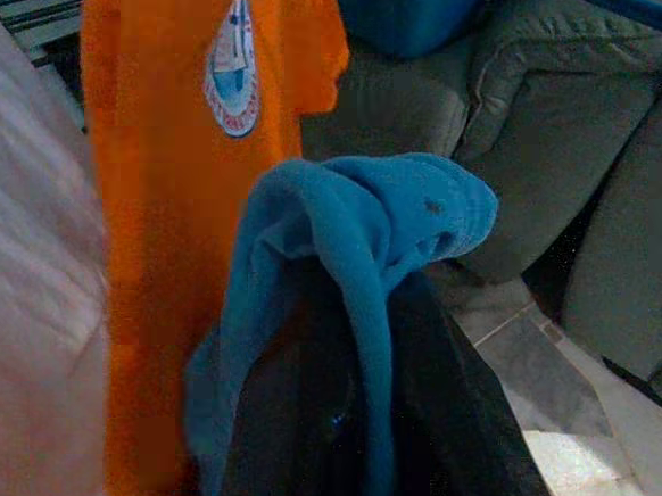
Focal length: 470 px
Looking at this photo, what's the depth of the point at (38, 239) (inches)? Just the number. 8.5
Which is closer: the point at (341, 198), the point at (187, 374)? point at (341, 198)
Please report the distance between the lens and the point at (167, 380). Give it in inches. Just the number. 4.7
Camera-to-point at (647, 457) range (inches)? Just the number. 29.7
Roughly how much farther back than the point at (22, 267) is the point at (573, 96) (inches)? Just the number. 15.0
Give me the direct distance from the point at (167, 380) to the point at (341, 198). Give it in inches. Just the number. 3.1
